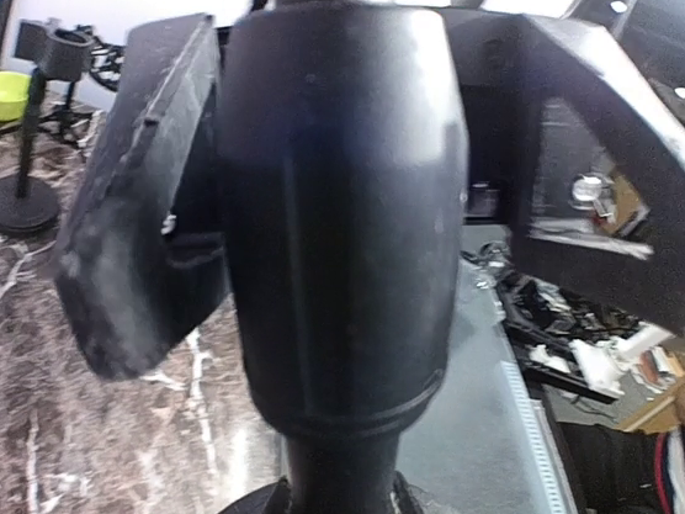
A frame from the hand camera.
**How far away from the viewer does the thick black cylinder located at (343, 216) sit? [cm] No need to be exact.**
4cm

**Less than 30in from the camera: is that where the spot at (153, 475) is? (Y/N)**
Y

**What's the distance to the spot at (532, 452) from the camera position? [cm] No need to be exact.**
61cm

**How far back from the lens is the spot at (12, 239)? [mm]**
388mm

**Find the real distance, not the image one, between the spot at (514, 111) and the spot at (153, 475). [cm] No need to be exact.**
38cm

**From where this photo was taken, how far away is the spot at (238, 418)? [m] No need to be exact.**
0.41m

